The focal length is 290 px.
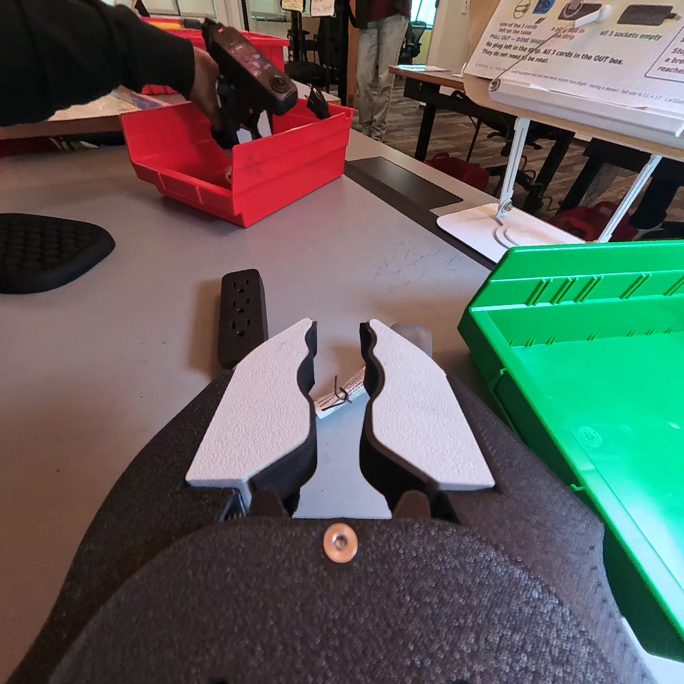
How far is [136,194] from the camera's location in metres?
0.461

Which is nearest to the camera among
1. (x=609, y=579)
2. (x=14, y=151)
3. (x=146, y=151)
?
(x=609, y=579)

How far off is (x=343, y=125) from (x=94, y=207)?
409 mm

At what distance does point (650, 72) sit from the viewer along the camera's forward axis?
0.797 ft

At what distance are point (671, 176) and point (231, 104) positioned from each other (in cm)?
159.5

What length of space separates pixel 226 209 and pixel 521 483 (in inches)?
16.56

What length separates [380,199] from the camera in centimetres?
49.4

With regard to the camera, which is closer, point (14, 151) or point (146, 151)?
point (146, 151)

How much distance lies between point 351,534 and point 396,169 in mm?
684

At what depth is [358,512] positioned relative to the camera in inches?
7.11

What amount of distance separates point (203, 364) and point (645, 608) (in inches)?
11.75

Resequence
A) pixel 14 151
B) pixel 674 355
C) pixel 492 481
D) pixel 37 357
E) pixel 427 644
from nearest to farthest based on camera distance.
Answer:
pixel 427 644 → pixel 492 481 → pixel 37 357 → pixel 674 355 → pixel 14 151

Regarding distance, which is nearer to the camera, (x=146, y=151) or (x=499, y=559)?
(x=499, y=559)

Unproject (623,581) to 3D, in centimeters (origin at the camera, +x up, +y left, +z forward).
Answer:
(-11.3, -13.3, 13.5)

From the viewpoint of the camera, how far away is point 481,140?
3410 mm

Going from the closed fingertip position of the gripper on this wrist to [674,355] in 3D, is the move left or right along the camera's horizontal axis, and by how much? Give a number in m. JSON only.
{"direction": "right", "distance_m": 0.323}

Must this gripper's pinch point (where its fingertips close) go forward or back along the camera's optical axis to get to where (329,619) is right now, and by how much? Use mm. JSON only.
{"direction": "back", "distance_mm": 103}

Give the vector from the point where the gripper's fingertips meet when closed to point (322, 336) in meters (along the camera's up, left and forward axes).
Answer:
(-0.003, 0.018, 0.134)

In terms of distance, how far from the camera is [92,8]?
12.55 inches

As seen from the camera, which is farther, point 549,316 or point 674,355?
point 674,355

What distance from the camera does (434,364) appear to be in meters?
0.098

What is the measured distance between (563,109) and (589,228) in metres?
1.454

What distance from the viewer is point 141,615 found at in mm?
42

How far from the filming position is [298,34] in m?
3.022

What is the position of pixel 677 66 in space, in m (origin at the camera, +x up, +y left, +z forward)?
(0.223, -0.271, 0.232)

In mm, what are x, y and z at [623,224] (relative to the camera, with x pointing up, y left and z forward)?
(617, -1483, 1514)

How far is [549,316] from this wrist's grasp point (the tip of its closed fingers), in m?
0.215
